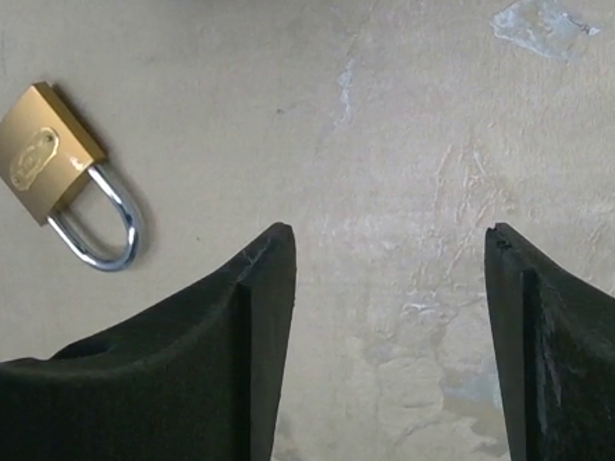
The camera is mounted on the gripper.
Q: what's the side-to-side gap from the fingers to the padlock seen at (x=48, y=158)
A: 7.0 in to the left
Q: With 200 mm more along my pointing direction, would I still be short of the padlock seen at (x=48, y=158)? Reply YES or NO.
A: NO
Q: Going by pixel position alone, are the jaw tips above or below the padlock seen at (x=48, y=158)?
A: below
